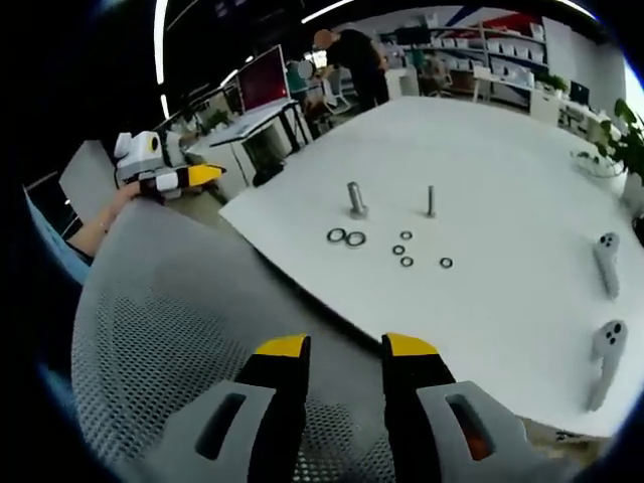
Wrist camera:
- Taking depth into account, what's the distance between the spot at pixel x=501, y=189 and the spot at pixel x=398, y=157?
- 10.7 inches.
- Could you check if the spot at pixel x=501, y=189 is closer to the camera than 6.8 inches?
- No.
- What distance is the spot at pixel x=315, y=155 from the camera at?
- 25.7 inches.
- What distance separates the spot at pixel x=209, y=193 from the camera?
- 117.0 inches.
